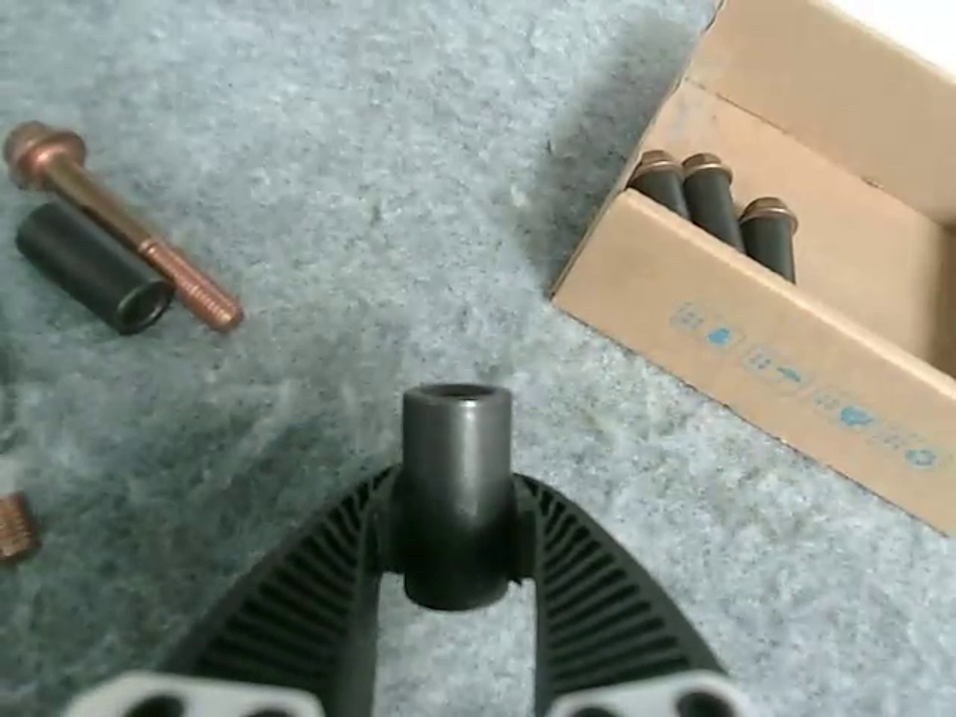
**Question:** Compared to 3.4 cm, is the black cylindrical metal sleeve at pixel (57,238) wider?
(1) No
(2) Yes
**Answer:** (1) No

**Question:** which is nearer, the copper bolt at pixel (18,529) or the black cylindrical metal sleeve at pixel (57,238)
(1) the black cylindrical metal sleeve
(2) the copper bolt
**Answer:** (2) the copper bolt

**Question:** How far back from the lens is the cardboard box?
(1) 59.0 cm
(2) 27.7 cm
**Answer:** (2) 27.7 cm

